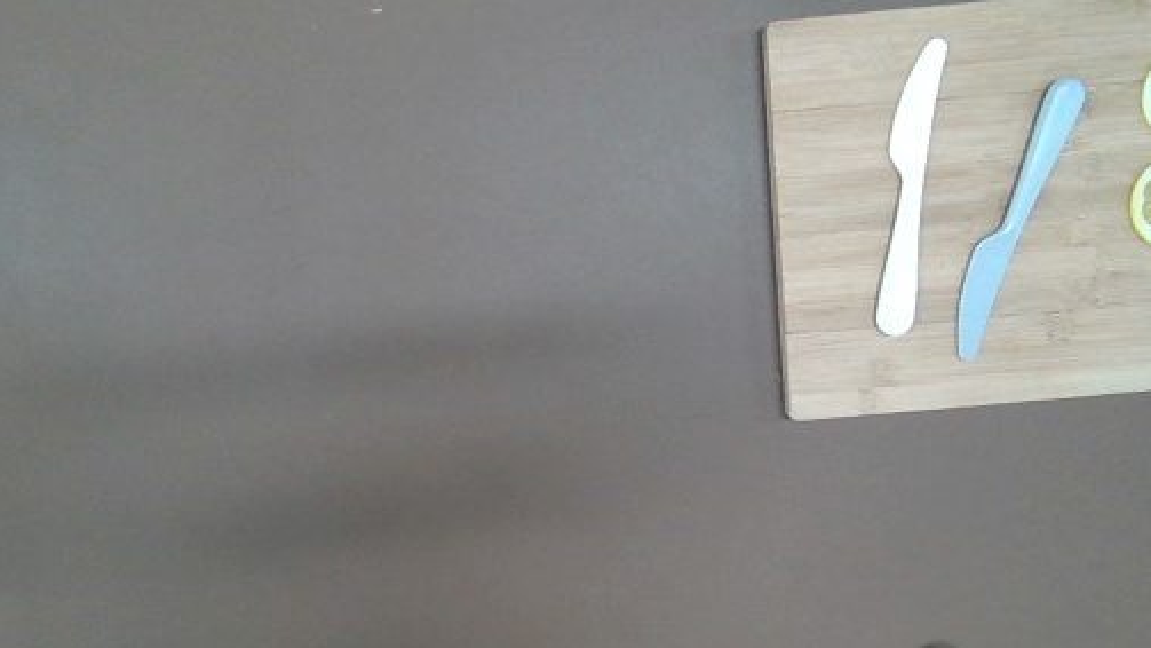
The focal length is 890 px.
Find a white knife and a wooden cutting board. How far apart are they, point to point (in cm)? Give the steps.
White knife: at (921, 90), depth ≈ 51.3 cm
Wooden cutting board: at (1099, 312), depth ≈ 53.3 cm
Gap across the image ≈ 17.3 cm
Depth gap = 53.3 - 51.3 = 2.0 cm
Straight-line distance = √(gap across the image² + depth gap²) = √(17.3² + 2.0²) = 17.4 cm
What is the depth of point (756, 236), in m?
0.54
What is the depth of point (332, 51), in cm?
52.9
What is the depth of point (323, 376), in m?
0.56
